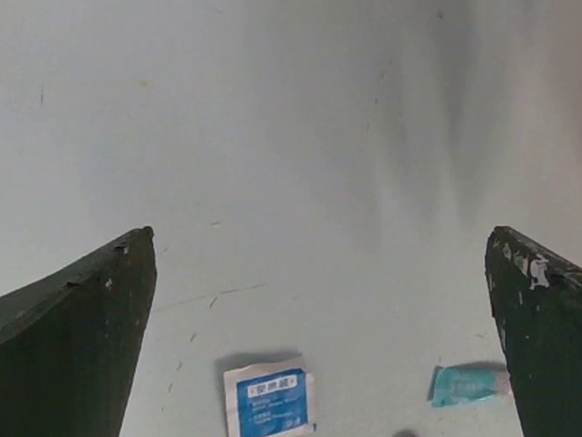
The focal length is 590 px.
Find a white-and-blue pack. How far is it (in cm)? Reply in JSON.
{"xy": [270, 400], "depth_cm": 31.3}
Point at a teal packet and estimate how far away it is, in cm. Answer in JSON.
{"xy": [463, 382], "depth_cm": 38.5}
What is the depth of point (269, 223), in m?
0.311
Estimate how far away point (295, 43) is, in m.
0.311
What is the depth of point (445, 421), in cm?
38.4
